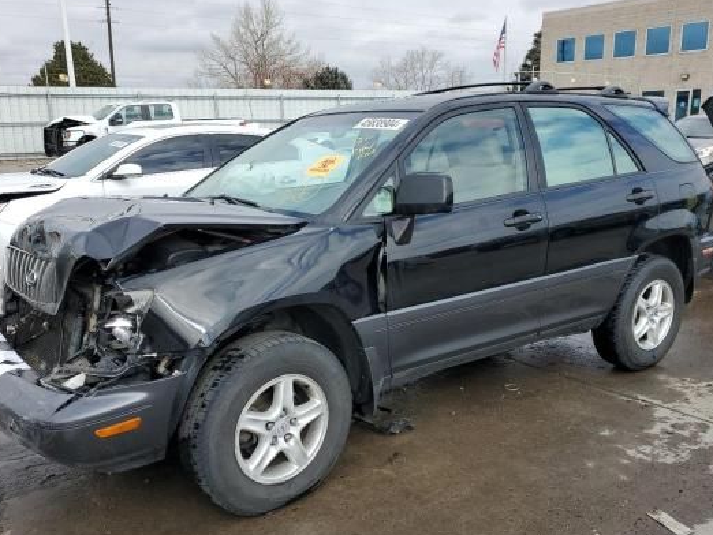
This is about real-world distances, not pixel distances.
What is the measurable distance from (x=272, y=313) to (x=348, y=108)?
1.65 meters

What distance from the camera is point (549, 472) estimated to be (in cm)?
338

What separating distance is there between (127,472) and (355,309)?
1.45 metres

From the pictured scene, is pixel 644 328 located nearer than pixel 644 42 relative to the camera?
Yes

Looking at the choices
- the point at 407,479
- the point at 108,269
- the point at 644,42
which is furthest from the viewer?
the point at 644,42

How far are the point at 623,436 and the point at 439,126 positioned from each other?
1.96m

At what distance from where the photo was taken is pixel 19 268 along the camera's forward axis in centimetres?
330

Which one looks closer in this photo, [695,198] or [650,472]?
[650,472]

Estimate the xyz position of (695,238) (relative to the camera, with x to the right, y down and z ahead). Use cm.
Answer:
(237, -21, 479)

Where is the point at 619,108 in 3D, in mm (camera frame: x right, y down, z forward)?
(1753, -1060, 4615)

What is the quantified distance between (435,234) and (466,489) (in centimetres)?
124

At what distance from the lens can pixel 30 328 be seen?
3.30 meters

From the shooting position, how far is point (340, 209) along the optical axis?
10.7 ft

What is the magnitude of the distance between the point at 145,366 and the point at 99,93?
25.9 metres

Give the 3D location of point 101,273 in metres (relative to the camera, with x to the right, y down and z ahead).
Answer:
(-1.05, 0.03, 2.90)

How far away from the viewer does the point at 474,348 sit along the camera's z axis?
3.73 metres

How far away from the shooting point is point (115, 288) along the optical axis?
279 cm

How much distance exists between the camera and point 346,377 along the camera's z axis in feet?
10.4

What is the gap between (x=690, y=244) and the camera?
4.79m

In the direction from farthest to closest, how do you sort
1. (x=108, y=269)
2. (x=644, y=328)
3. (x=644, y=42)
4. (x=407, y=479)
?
(x=644, y=42)
(x=644, y=328)
(x=407, y=479)
(x=108, y=269)

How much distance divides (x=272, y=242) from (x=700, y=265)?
339 centimetres

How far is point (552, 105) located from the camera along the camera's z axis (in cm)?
418

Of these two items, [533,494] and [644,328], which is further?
[644,328]
